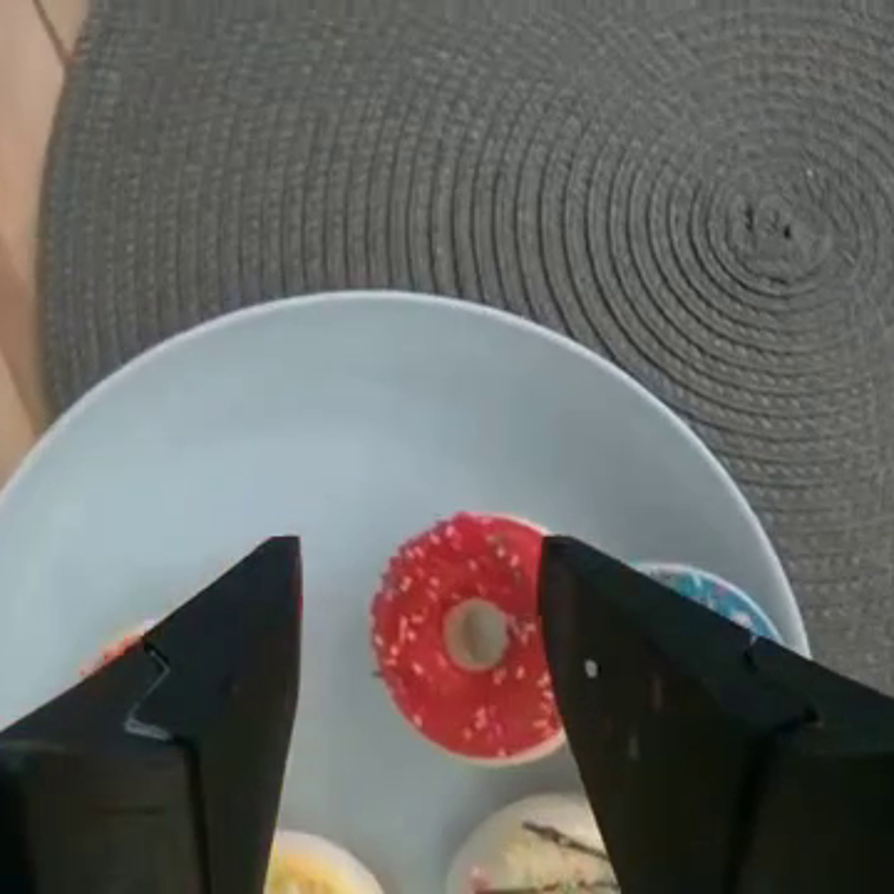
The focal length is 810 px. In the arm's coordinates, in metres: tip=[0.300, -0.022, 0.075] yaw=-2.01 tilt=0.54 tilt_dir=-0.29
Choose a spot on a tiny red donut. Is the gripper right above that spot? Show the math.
Tiny red donut: at (465, 632)
Where the gripper would land: (435, 586)
Error right in the image ≈ 0.006 m
Error up in the image ≈ -0.010 m
Image right, in the arm's axes = (cos(yaw), sin(yaw)) = (cos(-2.01), sin(-2.01)) = (-0.425, -0.905)
Image up, in the arm's axes = (-sin(yaw), cos(yaw)) = (0.905, -0.425)
Move = error right · image right + error up · image up = 0.006 · (-0.425, -0.905) + (-0.010) · (0.905, -0.425) = (-0.012, -0.001) m
New position = tip + move = (0.300, -0.022) + (-0.012, -0.001) = (0.288, -0.023) m
Length of the move = √((-0.012)² + (-0.001)²) = 0.012 m
Lined up (within 0.02 m)? 0.012 < 0.02, so yes
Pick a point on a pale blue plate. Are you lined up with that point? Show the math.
Pale blue plate: at (314, 425)
Where the gripper would land: (435, 586)
Error right in the image ≈ -0.029 m
Error up in the image ≈ 0.037 m
Image right, in the arm's axes = (cos(yaw), sin(yaw)) = (cos(-2.01), sin(-2.01)) = (-0.425, -0.905)
Image up, in the arm's axes = (-sin(yaw), cos(yaw)) = (0.905, -0.425)
Move = error right · image right + error up · image up = -0.029 · (-0.425, -0.905) + 0.037 · (0.905, -0.425) = (0.046, 0.011) m
New position = tip + move = (0.300, -0.022) + (0.046, 0.011) = (0.346, -0.011) m
Length of the move = √(0.046² + 0.011²) = 0.047 m
Lined up (within 0.02 m)? 0.047 ≥ 0.02, so no
